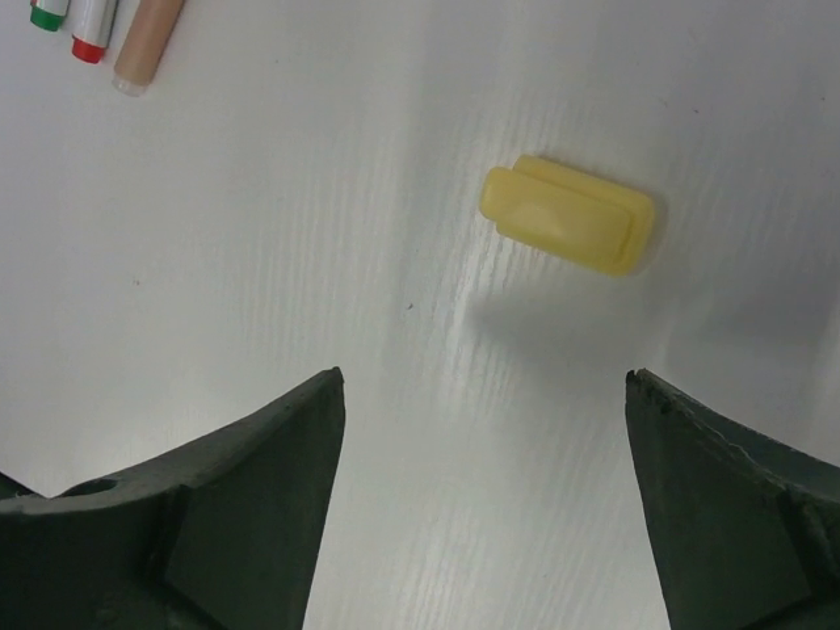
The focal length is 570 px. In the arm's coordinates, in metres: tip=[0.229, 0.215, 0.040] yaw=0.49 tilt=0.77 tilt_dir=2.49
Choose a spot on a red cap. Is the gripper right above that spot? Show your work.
Red cap: pixel (84, 51)
Spot straight below the gripper: (524, 350)
Offset right in the picture ≈ -0.171 m
Offset up in the picture ≈ 0.102 m
Picture right, in the arm's axes = (cos(yaw), sin(yaw)) = (cos(0.49), sin(0.49)) = (0.882, 0.471)
Picture up, in the arm's axes = (-sin(yaw), cos(yaw)) = (-0.471, 0.882)
Move = offset right × picture right + offset up × picture up = -0.171 × (0.882, 0.471) + 0.102 × (-0.471, 0.882) = (-0.199, 0.009) m
New position = tip + move = (0.229, 0.215) + (-0.199, 0.009) = (0.030, 0.224) m
Length of the move = √((-0.199)² + 0.009²) = 0.199 m
Lined up (within 0.02 m)? 0.199 ≥ 0.02, so no
